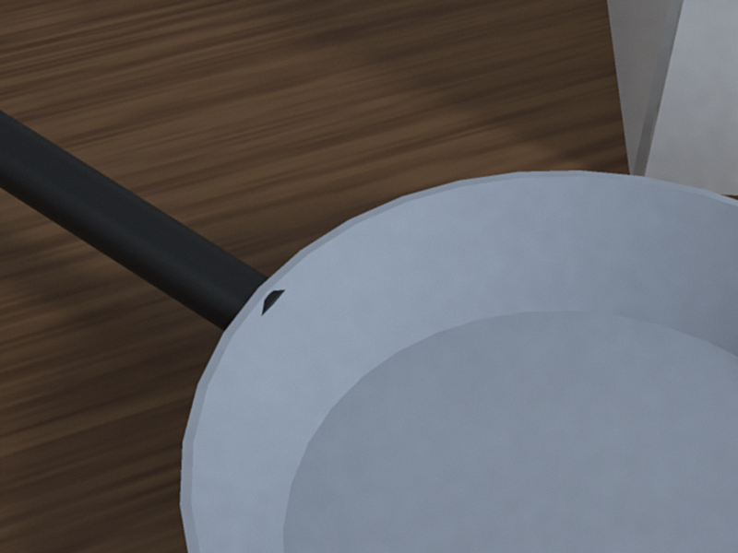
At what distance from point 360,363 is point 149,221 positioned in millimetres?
83

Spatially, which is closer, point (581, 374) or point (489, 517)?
point (489, 517)

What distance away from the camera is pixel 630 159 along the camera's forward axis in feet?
1.737

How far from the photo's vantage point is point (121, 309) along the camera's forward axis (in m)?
0.475

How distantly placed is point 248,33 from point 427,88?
84mm

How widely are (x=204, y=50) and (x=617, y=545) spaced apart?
0.936ft

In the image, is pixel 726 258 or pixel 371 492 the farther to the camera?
pixel 726 258

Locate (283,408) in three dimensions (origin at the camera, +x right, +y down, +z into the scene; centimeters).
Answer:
(-2.6, 4.1, 42.3)

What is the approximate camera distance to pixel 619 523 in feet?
1.354

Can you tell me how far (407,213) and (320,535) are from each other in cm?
11.1

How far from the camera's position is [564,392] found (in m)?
0.448

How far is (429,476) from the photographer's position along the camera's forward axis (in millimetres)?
423

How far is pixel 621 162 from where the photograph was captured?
53.4 cm

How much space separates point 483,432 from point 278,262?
0.105m

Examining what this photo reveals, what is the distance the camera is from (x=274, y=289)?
42.2 cm

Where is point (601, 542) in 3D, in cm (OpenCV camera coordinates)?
(6.9, 8.0, 40.8)

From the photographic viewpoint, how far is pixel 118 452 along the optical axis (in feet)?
1.418

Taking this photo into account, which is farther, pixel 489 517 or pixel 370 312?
pixel 370 312

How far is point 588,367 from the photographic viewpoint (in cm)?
45.5

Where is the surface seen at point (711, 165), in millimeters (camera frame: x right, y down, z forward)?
(129, -42, 512)

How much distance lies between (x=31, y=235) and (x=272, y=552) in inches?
6.67
